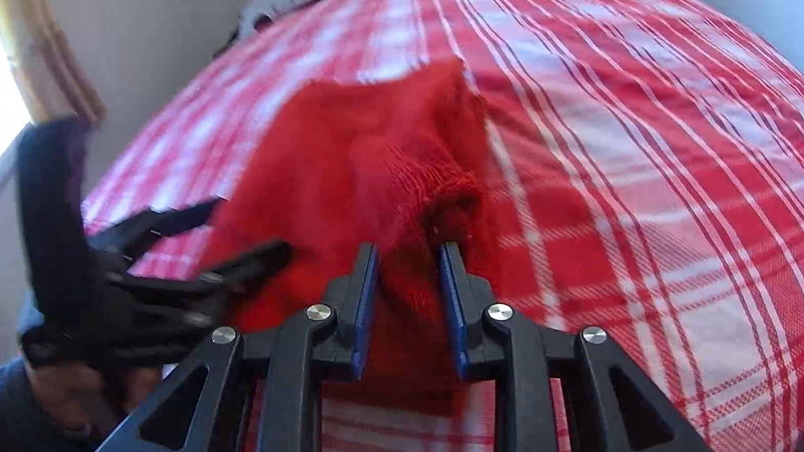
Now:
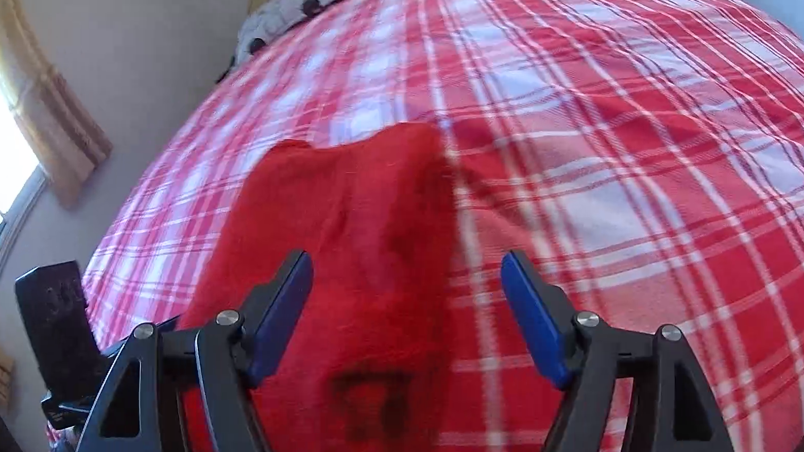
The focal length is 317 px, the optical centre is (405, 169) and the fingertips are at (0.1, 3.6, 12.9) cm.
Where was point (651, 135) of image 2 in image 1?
[640, 94]
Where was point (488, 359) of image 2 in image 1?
[531, 234]
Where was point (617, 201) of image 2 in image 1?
[616, 131]
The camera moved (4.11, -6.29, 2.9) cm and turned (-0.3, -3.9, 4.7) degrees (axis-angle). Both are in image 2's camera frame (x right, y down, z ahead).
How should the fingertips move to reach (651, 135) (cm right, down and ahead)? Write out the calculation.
In image 1: (640, 94)
Lens distortion: too large to triangulate
Depth by eye ~ 17.9 cm
Right of the camera ~ 18.0 cm
Down from the camera ~ -2.5 cm
Offset = (right, down, depth) - fingertips = (18.0, -2.5, 17.9) - (0.1, 3.6, 12.9) = (17.9, -6.1, 5.0) cm
If I closed now, would that point be between the fingertips? no
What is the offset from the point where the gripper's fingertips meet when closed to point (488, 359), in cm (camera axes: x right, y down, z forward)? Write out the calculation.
In image 1: (531, 234)
Lens distortion: too large to triangulate
Depth by eye ~ 12.8 cm
Right of the camera ~ 4.0 cm
Down from the camera ~ 9.1 cm
Offset = (right, down, depth) - fingertips = (4.0, 9.1, 12.8) - (0.1, 3.6, 12.9) = (3.9, 5.5, -0.1) cm
If I closed now, would that point be between the fingertips? no
